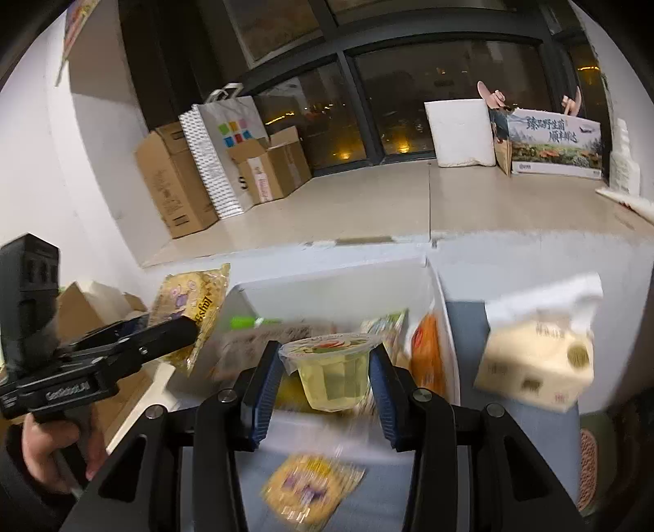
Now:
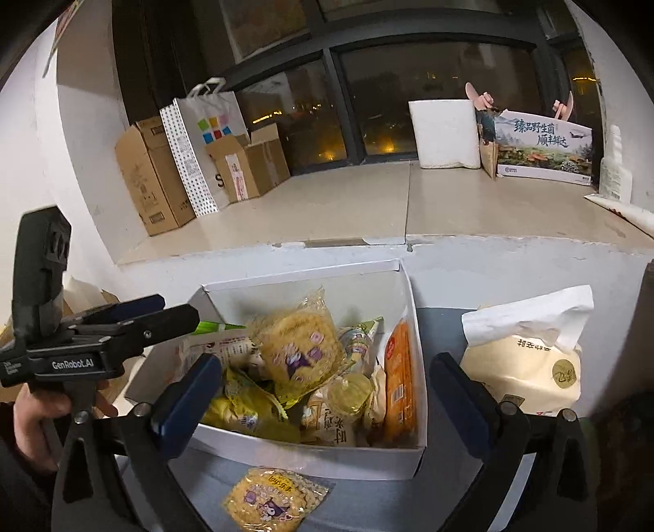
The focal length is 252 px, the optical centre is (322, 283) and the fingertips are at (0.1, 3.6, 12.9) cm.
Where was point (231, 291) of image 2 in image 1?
[265, 289]
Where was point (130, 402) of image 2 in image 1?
[171, 398]
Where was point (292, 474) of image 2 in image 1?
[329, 460]
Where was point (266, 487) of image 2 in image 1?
[304, 474]
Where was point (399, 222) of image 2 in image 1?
[423, 219]
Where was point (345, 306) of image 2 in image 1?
[374, 299]
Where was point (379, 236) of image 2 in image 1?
[406, 233]
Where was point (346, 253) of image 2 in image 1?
[375, 250]
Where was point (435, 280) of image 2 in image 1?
[460, 274]
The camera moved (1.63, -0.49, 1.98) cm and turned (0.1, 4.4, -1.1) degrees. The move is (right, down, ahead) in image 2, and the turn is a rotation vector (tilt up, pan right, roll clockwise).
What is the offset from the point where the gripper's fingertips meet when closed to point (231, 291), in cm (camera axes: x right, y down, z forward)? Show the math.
Same point in image 1: (265, 289)
Lens distortion: too large to triangulate
Estimated depth: about 34.0 cm
Right of the camera: about -12.7 cm
Down from the camera: about 1.2 cm
From the fingertips = (right, down, depth) - fingertips = (-12.7, 1.2, 34.0) - (0.1, 3.6, 12.9) = (-12.8, -2.4, 21.1) cm
Between the fingers? no
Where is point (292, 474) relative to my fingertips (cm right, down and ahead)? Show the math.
Same point in image 1: (329, 460)
Lens distortion: too large to triangulate
Estimated depth: about 19.3 cm
Right of the camera: about -2.9 cm
Down from the camera: about 18.7 cm
From the fingertips = (right, down, depth) - fingertips = (-2.9, 18.7, 19.3) - (0.1, 3.6, 12.9) = (-3.0, 15.1, 6.4) cm
Between the fingers? no
